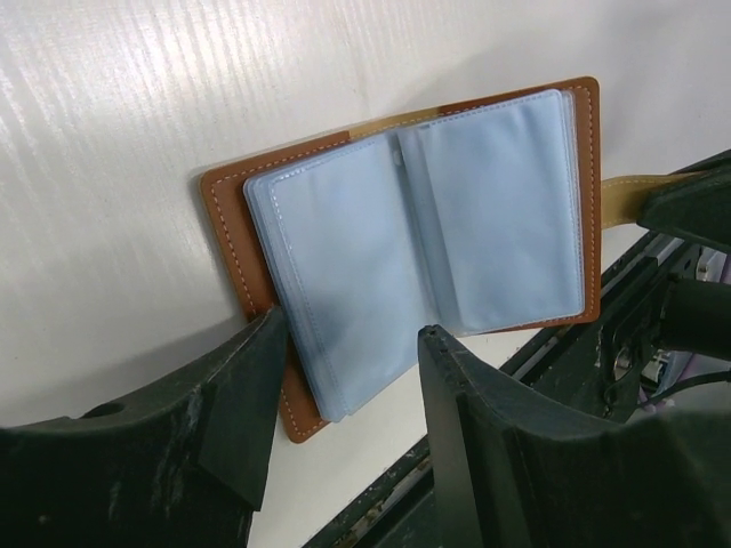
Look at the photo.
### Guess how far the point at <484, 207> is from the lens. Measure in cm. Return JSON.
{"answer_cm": 17.3}

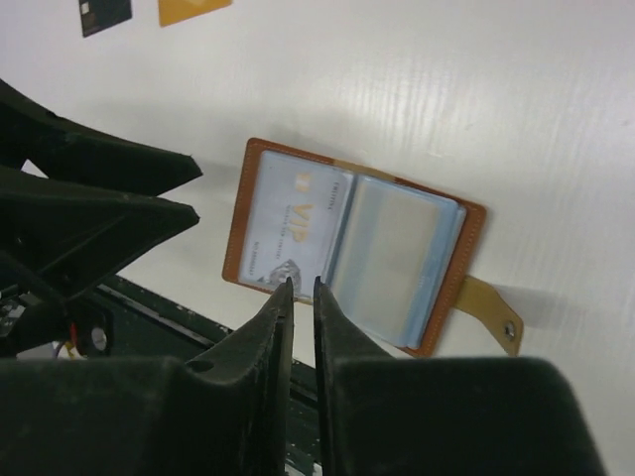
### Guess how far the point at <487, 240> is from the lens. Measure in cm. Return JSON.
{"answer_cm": 21.7}

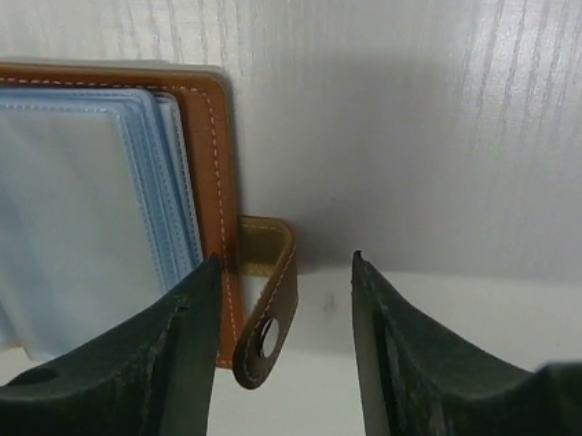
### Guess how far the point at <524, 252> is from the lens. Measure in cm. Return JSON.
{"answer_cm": 14.5}

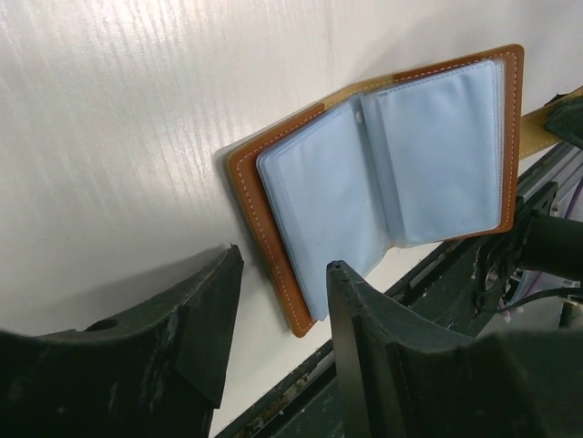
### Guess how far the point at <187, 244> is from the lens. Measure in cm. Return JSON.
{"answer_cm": 13.7}

